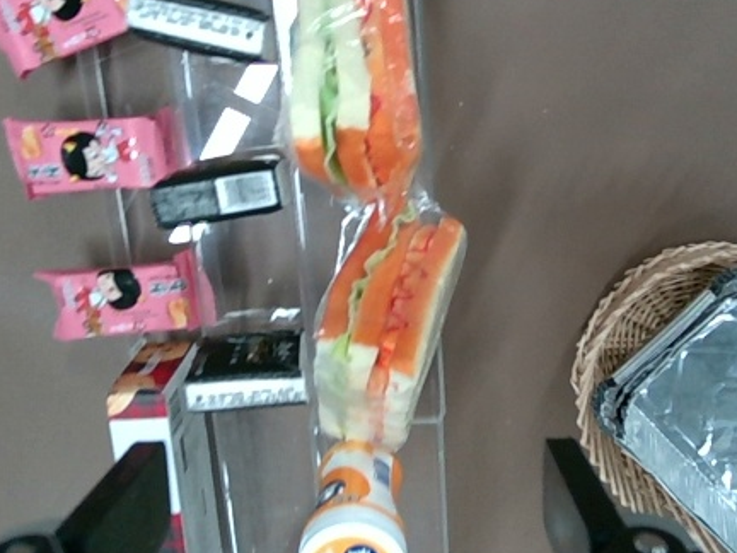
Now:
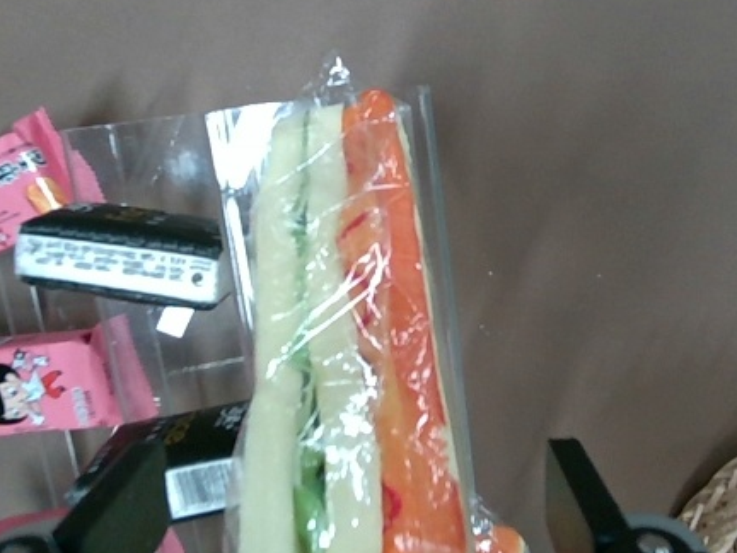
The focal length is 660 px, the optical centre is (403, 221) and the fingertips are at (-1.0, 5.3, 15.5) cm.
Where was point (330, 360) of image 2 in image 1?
[343, 35]
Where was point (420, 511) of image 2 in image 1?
[392, 105]
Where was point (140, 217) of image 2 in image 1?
out of view
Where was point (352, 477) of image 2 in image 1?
[354, 84]
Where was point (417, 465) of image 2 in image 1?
[391, 85]
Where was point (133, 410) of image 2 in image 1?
[184, 166]
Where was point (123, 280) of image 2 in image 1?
[198, 34]
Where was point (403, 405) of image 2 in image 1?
[385, 55]
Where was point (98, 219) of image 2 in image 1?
out of view
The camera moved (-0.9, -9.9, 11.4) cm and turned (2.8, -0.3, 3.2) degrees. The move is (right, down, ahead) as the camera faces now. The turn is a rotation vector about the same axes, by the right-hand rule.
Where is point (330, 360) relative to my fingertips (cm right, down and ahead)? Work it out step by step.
Match in image 1: (343, 35)
Lens distortion: small
Without the rotation = (343, 35) rotated by (-2.8, 0.3, -3.2) degrees = (338, 73)
Disparity in y = 73 - 360 = -287 px
Pixels from centre = 73 - 221 = -148 px
Depth = (focal length * move down - pixels from centre * move ahead) / disparity = (660 * (-9.9) - (-148) * 11.4) / (-287) = (-6534 - (-1687.2)) / (-287) = -4846.8 / (-287) = 16.9 cm
Right of the camera = (x - centre x) * depth / focal length = (330 - 403) * 16.9 / 660 = -1.9 cm
Down from the camera = (y - centre y) * depth / focal length = (360 - 221) * 16.9 / 660 = 3.6 cm
Offset = (right, down, depth) - fingertips = (-1.9, 3.6, 16.9) - (-1.0, 5.3, 15.5) = (-0.9, -1.7, 1.4) cm
Is that point where the fingertips would close? no
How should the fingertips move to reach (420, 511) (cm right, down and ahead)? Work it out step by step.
Match in image 1: (392, 105)
Lens distortion: small
Without the rotation = (392, 105) rotated by (-2.8, 0.3, -3.2) degrees = (390, 139)
Disparity in y = 139 - 511 = -372 px
Pixels from centre = 139 - 221 = -82 px
Depth = (focal length * move down - pixels from centre * move ahead) / disparity = (660 * (-9.9) - (-82) * 11.4) / (-372) = (-6534 - (-934.8)) / (-372) = -5599.2 / (-372) = 15.1 cm
Right of the camera = (x - centre x) * depth / focal length = (420 - 403) * 15.1 / 660 = 0.4 cm
Down from the camera = (y - centre y) * depth / focal length = (511 - 221) * 15.1 / 660 = 6.6 cm
Offset = (right, down, depth) - fingertips = (0.4, 6.6, 15.1) - (-1.0, 5.3, 15.5) = (1.4, 1.3, -0.4) cm
Is that point where the fingertips would close? maybe
